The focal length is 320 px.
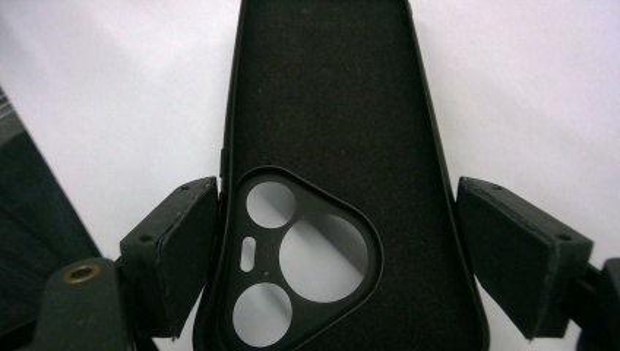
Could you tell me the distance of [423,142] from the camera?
0.330 ft

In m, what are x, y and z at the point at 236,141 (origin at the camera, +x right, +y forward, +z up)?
(-0.024, 0.103, 0.011)

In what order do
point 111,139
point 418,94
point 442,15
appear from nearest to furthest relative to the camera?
point 418,94 < point 111,139 < point 442,15

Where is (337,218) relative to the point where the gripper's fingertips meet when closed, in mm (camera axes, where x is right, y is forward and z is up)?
(2, 6, -10)

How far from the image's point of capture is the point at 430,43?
17.3cm

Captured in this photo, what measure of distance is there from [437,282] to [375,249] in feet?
0.060

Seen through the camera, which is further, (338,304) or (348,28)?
(348,28)

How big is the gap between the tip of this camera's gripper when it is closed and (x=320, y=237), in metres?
0.019

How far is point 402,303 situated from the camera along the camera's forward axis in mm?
81

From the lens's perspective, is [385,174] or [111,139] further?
[111,139]

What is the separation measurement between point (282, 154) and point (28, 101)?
0.163 metres

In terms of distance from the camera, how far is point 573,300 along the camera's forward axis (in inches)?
2.43

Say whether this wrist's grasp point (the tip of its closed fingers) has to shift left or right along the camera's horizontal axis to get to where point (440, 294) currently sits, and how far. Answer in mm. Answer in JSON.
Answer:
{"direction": "right", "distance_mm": 25}

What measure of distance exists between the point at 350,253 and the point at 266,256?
0.136ft

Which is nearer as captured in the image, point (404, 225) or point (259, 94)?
point (404, 225)

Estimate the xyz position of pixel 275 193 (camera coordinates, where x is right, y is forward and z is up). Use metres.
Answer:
(-0.011, 0.100, -0.006)

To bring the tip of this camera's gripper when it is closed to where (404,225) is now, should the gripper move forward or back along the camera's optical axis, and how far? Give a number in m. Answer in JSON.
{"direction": "back", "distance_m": 0.023}

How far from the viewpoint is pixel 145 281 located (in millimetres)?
61

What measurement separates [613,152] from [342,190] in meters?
0.132

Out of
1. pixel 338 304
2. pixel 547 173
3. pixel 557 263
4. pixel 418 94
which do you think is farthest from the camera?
pixel 547 173

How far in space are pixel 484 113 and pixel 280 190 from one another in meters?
0.112

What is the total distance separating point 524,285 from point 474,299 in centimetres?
1.7

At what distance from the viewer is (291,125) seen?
0.108m

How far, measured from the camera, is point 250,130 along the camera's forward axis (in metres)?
0.106

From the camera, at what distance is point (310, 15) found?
0.150 meters

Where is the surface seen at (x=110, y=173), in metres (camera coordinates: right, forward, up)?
(-0.093, 0.148, 0.001)

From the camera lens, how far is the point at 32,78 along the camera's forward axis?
0.582ft
